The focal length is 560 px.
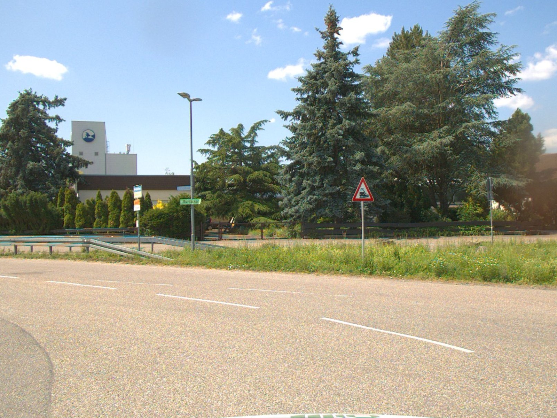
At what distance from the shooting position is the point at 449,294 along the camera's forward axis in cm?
1194

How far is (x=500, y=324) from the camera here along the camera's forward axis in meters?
8.28

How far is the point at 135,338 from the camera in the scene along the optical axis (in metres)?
7.30

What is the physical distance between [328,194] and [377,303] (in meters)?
25.2

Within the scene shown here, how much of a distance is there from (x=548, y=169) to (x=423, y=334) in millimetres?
49343

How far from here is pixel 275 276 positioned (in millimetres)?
16279

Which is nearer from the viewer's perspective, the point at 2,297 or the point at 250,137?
the point at 2,297

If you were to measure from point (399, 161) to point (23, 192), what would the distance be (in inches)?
985

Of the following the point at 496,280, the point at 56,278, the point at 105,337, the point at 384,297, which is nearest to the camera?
the point at 105,337

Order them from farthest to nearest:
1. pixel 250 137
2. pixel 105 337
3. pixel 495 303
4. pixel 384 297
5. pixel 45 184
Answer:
pixel 250 137 > pixel 45 184 > pixel 384 297 > pixel 495 303 > pixel 105 337

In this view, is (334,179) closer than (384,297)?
No

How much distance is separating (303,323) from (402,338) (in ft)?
5.53

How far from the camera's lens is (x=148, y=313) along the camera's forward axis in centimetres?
949

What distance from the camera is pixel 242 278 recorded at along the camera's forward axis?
52.3 feet

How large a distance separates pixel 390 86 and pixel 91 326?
129ft

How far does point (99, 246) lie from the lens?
73.8 ft

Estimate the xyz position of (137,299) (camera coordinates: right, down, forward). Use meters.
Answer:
(-2.81, 1.71, 11.37)

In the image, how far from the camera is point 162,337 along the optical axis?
7.43m

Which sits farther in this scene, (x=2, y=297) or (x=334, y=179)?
(x=334, y=179)

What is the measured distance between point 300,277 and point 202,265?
4.91m

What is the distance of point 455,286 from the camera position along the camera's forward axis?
44.3 feet

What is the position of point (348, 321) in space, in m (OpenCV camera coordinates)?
(1.07, 1.64, 8.57)

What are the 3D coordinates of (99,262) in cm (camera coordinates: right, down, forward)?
(-671, 191, 2146)
